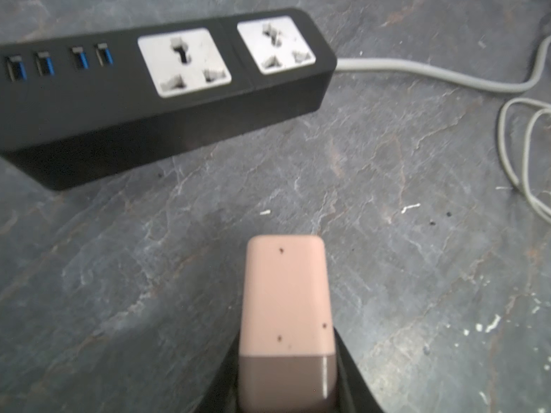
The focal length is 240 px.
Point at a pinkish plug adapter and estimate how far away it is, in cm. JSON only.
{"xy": [284, 293], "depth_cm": 6.9}
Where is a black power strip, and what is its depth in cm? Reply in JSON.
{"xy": [150, 87], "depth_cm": 10.4}
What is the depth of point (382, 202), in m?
0.146
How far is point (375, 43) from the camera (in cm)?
19.8
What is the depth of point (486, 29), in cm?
24.4
